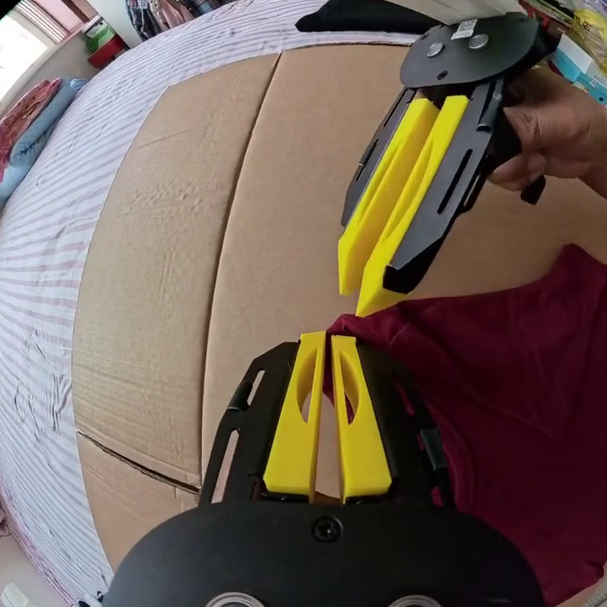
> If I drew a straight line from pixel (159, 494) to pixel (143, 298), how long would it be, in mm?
264
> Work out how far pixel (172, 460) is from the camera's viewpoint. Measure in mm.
245
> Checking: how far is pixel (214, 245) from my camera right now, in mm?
282
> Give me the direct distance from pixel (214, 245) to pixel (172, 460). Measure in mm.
266
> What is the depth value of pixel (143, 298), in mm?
291
